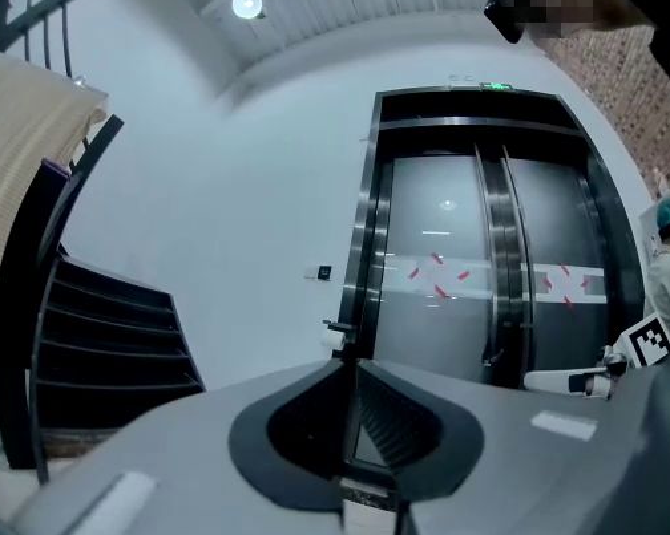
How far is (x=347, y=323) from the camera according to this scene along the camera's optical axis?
42.12 inches

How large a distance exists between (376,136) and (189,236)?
7.336 feet

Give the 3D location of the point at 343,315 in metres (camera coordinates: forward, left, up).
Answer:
(1.090, -0.046, -0.265)

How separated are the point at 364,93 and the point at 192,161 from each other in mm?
2947

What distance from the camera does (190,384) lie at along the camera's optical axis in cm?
134.2

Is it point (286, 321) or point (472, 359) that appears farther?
point (286, 321)

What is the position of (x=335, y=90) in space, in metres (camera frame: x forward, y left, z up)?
(2.017, 0.024, 2.217)

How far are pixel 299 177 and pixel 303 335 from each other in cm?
128.5

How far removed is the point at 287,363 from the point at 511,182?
77.50 inches

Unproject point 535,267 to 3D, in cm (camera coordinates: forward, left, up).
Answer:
(90.1, -121.7, -1.0)

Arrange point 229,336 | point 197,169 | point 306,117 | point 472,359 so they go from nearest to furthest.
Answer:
point 472,359, point 229,336, point 306,117, point 197,169

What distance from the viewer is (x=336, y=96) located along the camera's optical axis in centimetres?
195.2

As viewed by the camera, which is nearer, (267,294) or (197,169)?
(267,294)

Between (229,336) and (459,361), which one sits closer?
(459,361)

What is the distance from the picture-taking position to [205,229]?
1956mm

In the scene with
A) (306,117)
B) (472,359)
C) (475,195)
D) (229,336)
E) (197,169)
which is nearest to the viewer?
(472,359)

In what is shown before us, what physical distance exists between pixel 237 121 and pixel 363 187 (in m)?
3.049

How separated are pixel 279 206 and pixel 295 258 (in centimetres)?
53.3

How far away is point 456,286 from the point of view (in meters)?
1.099

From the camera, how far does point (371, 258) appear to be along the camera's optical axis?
135.7cm

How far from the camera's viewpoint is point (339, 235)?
1306 millimetres

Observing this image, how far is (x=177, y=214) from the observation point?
238.3cm

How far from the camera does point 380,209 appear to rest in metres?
1.447
